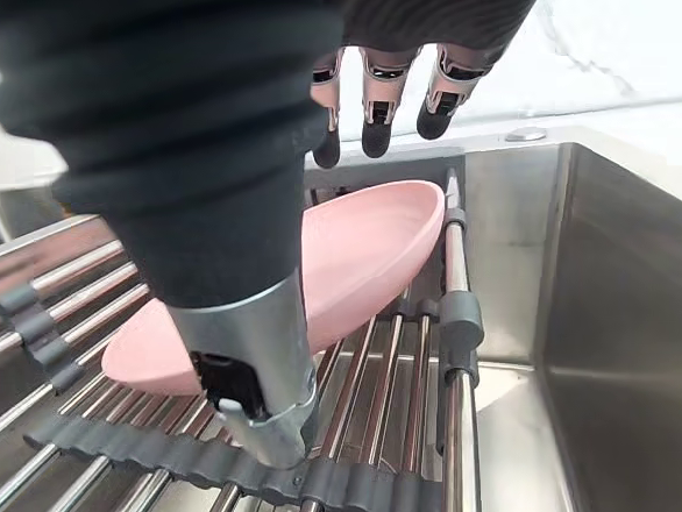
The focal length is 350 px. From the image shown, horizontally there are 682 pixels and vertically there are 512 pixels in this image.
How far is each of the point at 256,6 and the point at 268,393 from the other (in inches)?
2.00

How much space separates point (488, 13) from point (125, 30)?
0.06 metres

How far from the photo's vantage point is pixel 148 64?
0.03 m

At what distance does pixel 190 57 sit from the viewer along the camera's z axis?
3.4 centimetres

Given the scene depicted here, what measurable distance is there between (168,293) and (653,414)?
162 millimetres

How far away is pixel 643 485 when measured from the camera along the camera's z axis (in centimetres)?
12.8

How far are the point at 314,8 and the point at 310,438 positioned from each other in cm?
7.7

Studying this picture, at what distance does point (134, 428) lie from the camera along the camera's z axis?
0.578 ft

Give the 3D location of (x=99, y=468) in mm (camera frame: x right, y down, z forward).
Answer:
(-117, 103, 161)

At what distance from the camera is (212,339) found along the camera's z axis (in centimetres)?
4.7

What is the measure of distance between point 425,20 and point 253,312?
0.06 metres

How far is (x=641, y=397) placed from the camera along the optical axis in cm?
13.1

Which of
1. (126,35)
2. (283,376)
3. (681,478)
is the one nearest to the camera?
(126,35)

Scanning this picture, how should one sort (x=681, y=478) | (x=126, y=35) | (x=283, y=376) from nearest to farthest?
(x=126, y=35) → (x=283, y=376) → (x=681, y=478)

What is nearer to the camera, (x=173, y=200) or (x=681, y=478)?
(x=173, y=200)

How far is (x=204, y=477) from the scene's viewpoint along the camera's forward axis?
0.15 metres

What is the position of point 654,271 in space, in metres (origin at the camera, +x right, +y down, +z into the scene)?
(0.107, 0.006, 0.125)

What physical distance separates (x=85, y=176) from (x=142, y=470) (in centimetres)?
18.1

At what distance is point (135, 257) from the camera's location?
0.135 ft

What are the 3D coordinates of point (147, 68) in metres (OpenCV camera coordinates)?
(-0.018, -0.018, 0.033)

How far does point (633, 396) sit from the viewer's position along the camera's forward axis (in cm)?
13.6

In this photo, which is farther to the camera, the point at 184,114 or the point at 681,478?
the point at 681,478

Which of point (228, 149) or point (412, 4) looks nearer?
point (228, 149)
